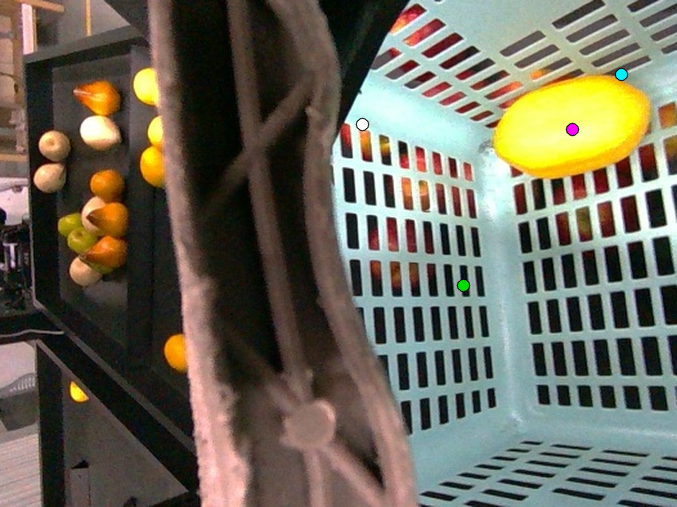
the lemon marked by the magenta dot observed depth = 27.6 cm
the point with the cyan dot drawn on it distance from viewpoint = 28.9 cm
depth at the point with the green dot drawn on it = 32.4 cm
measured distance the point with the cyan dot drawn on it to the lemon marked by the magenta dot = 5.0 cm
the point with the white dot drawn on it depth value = 29.7 cm
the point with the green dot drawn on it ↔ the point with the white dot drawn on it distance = 11.9 cm
